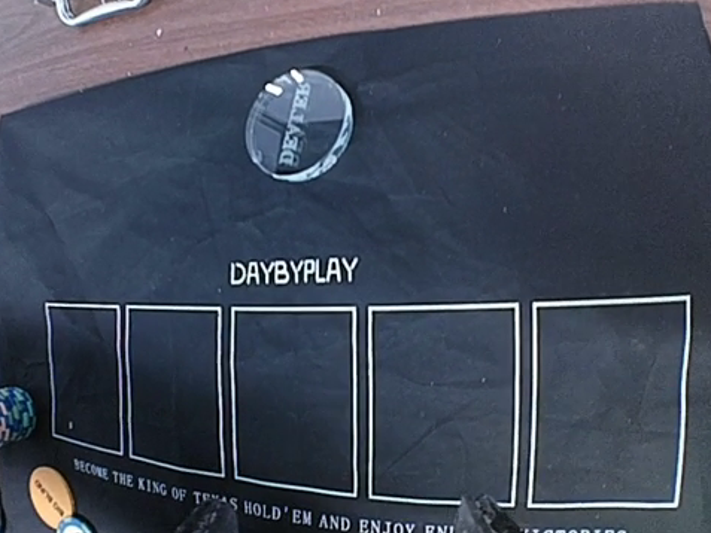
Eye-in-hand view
In this picture, how far from the camera is the spot at 20,37?
370 mm.
Give an estimate of the distance between the spot at 196,475 and the spot at 647,107.
306 mm.
Not the pixel distance, the real one: how far is the spot at 389,377 from the spot at 319,6?
211 mm.
Tell me the distance between the camera and the spot at 73,164.
309 mm.
